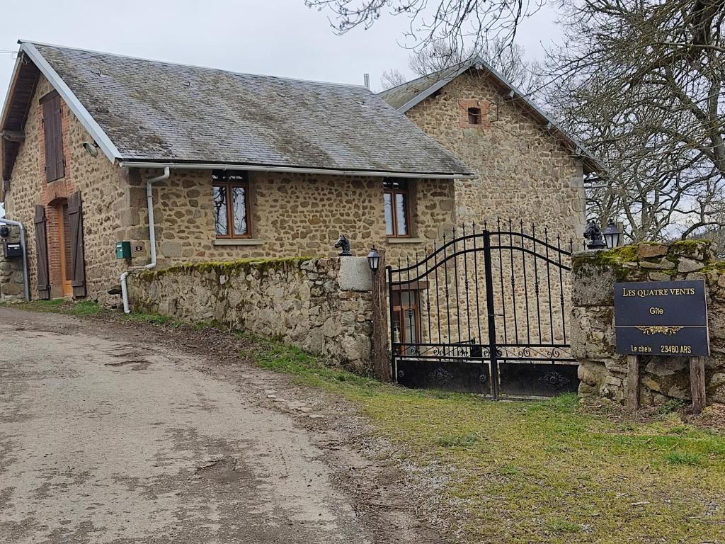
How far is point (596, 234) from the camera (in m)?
7.65
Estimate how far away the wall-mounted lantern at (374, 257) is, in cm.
997.7
